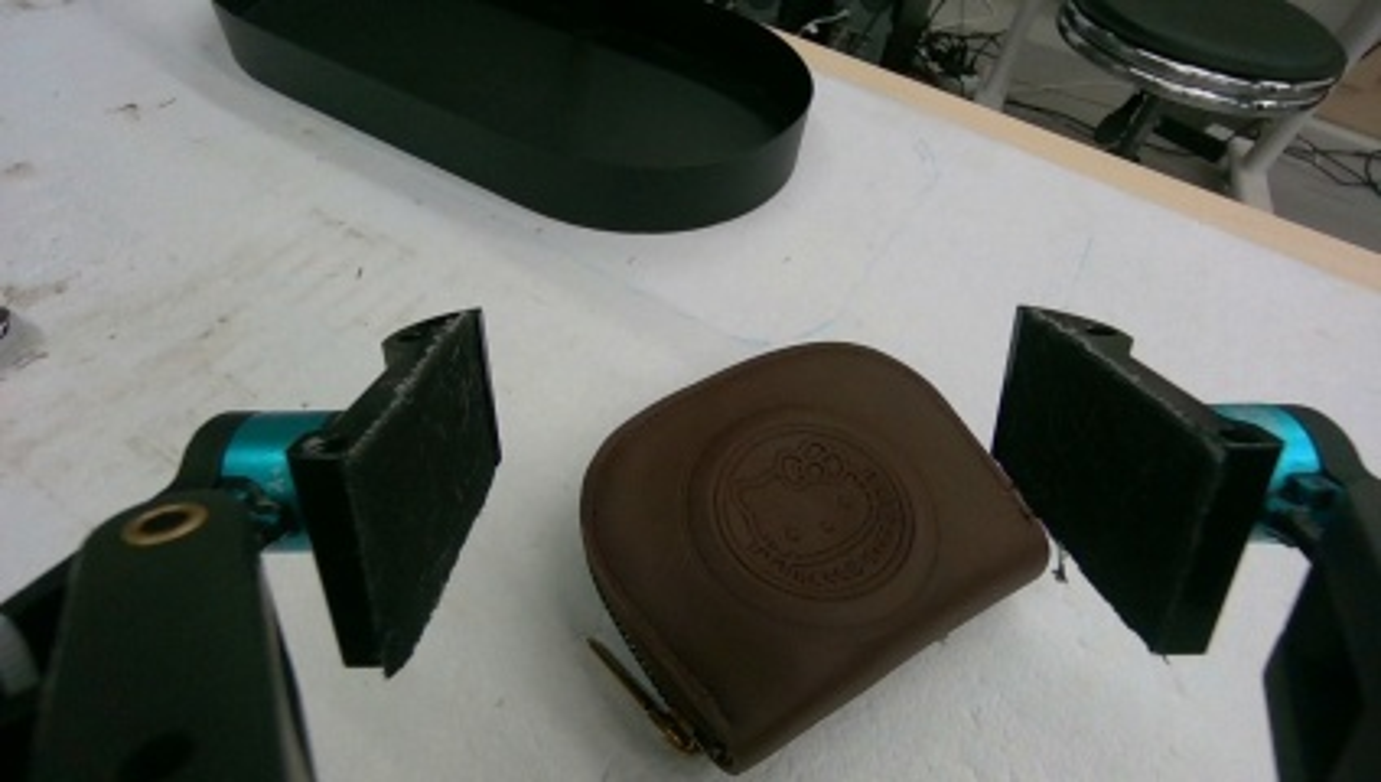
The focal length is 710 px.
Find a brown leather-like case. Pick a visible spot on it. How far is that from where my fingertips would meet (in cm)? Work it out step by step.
Where the fingertips would meet: pixel (745, 431), depth ~ 11.2 cm
Brown leather-like case: pixel (809, 522), depth ~ 16.4 cm
Ahead = object depth - fingertip depth = 16.4 - 11.2 = 5.2 cm
Right of the fingertips ~ 1.9 cm
Down from the fingertips ~ 2.4 cm
Total distance = sqrt(ahead**2 + right**2 + down**2) = sqrt(5.2**2 + 1.9**2 + 2.4**2) = 6.0 cm
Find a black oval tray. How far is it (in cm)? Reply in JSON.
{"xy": [610, 109], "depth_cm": 32.8}
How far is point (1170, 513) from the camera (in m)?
0.08
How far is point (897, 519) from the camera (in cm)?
16.6
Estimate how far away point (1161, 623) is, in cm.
8.1
